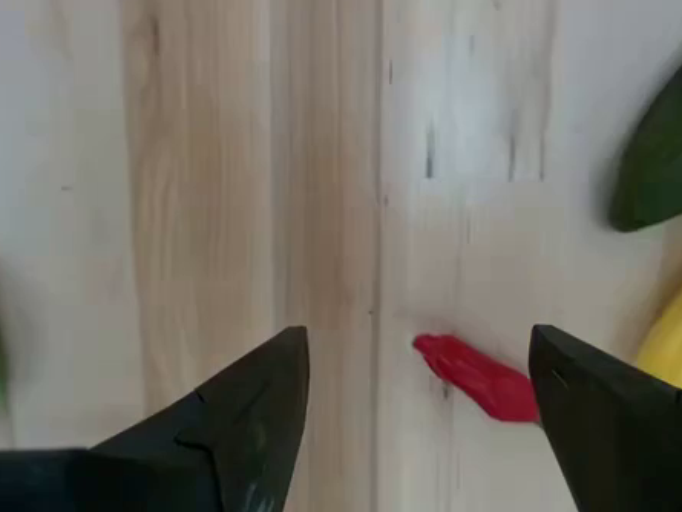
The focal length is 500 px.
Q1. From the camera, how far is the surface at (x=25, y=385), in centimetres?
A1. around 16.8 centimetres

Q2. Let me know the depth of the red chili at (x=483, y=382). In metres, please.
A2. around 0.154 metres

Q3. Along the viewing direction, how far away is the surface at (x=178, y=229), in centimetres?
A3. around 16.0 centimetres

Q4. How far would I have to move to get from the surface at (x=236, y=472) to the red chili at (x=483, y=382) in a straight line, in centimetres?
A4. around 10.8 centimetres

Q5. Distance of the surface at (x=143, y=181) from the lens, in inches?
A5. around 6.2 inches

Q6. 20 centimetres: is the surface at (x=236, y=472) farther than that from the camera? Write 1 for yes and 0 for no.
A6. 0

